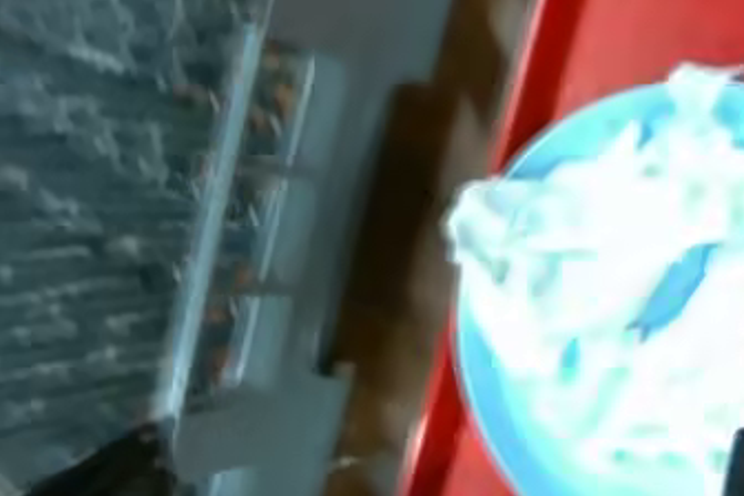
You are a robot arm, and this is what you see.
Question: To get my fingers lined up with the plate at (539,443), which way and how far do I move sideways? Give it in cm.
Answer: 3.6 cm right.

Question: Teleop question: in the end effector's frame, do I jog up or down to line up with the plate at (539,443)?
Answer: Move the gripper down.

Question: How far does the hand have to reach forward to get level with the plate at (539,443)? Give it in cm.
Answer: It's 15.6 cm.

